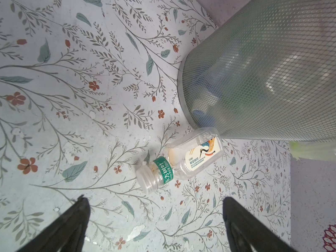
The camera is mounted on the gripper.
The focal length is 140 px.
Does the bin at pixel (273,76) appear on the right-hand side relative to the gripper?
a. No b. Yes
b

